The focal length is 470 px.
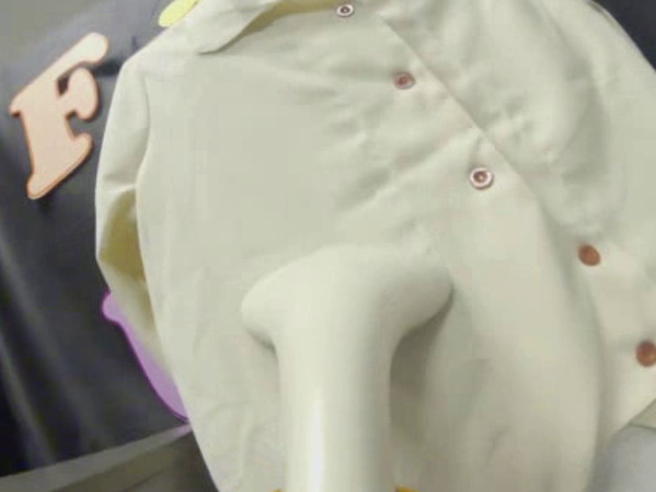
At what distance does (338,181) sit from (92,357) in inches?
23.11

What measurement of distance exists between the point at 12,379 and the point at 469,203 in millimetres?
728

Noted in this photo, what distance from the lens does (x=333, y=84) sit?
12.49 inches

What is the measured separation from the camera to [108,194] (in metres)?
0.314

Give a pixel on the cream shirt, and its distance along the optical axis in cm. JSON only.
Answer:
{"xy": [419, 135], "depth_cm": 29.0}

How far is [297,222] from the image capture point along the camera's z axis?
0.283 meters

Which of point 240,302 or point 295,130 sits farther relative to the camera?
point 295,130

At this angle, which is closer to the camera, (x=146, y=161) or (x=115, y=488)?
(x=115, y=488)

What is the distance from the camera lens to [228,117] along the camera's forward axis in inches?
12.76

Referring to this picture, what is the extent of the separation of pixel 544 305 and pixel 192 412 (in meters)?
0.211

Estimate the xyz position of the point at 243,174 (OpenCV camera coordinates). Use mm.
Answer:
(-55, -54, 303)

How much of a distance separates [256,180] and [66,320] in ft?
1.870

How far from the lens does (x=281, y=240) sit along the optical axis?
280 millimetres

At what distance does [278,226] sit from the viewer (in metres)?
0.284

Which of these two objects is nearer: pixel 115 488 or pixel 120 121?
pixel 115 488

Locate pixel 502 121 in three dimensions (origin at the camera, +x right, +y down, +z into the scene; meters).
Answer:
(0.113, -0.097, 0.287)

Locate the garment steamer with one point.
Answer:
[341,407]

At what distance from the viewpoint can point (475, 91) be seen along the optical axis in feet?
0.981

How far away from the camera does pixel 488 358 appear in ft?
0.767
